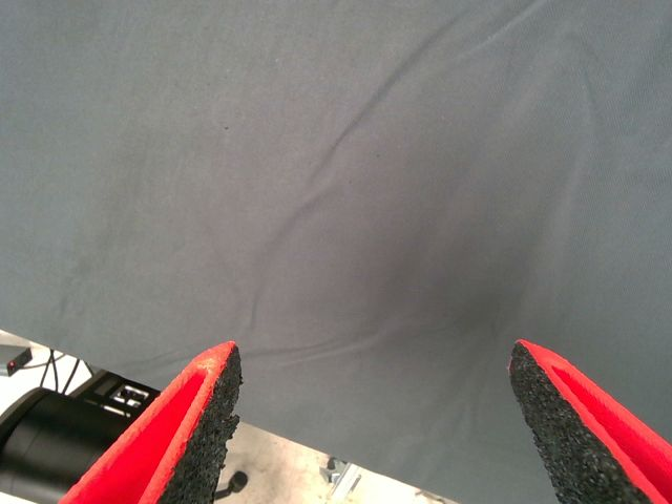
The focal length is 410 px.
measured depth of pixel [95, 412]:
52.8 cm
pixel [207, 305] observed depth:
26.2 cm
farthest of pixel [121, 56] and pixel [512, 478]:
pixel [512, 478]
pixel [121, 56]–pixel [424, 47] distance:
15.9 cm
which nearer pixel [497, 278] or pixel [424, 47]:
pixel [424, 47]
